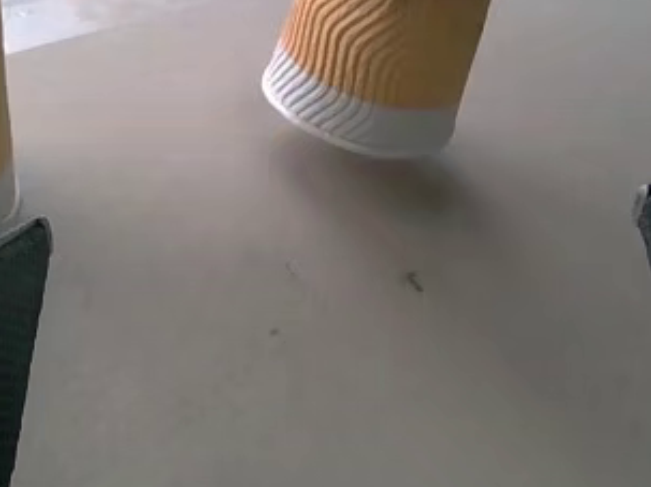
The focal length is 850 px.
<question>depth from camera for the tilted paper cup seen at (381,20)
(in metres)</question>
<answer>0.28 metres</answer>
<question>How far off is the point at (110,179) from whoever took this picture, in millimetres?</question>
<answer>275 millimetres</answer>
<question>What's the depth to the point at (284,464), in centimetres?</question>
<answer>21 centimetres</answer>
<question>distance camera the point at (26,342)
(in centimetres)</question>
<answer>9 centimetres</answer>
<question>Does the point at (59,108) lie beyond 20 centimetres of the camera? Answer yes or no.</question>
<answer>yes</answer>
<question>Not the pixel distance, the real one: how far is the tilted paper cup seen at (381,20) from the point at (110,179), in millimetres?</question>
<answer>104 millimetres</answer>
